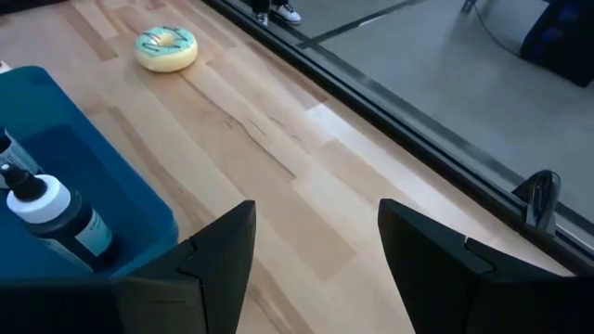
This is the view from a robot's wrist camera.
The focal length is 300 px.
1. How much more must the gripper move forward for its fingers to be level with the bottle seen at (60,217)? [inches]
3
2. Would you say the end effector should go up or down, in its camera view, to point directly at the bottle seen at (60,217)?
down
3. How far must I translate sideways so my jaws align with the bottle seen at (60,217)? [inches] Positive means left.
6
